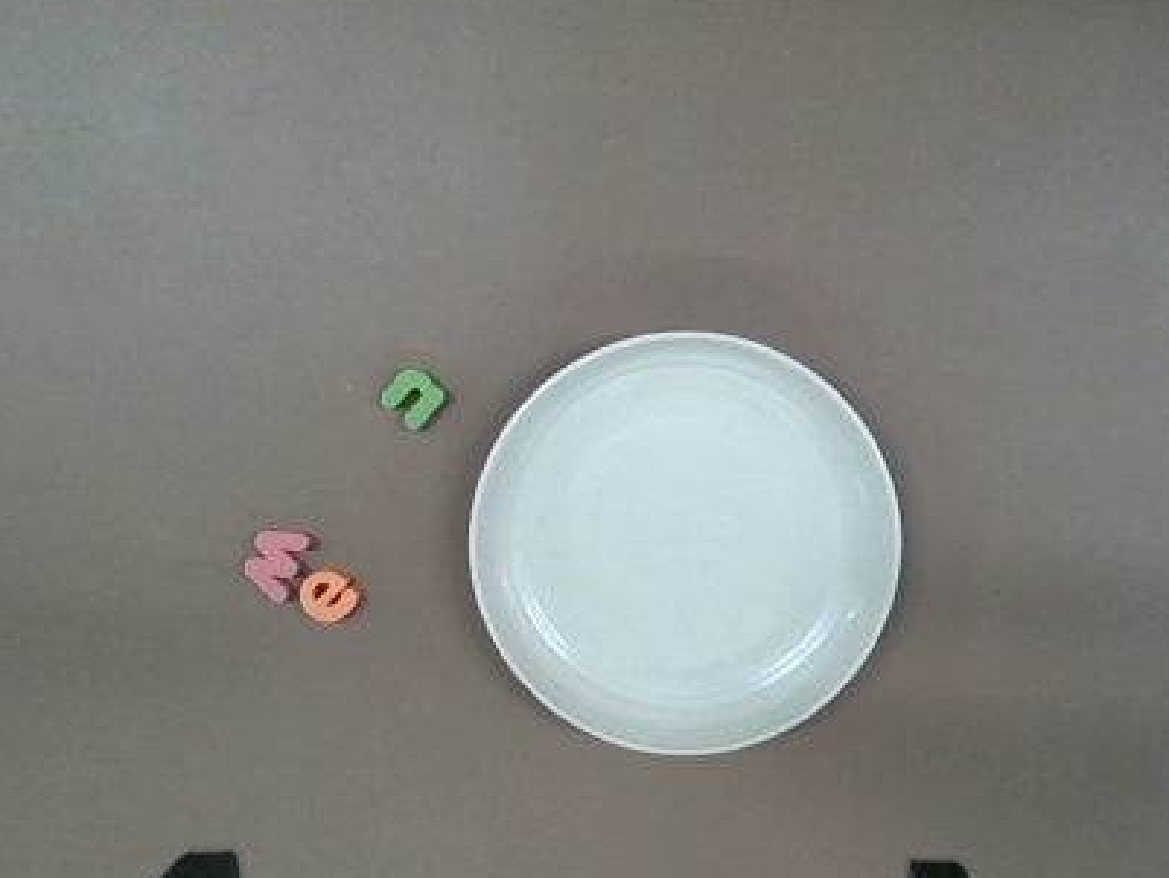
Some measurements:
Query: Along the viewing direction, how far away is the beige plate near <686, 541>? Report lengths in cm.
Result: 53.7 centimetres.
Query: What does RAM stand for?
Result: RAM stands for random access memory.
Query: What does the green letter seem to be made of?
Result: It seems to be made of foam or plastic.
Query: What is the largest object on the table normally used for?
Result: Serving food
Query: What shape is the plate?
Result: The plate is round.
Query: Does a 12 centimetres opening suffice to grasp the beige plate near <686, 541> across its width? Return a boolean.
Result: False
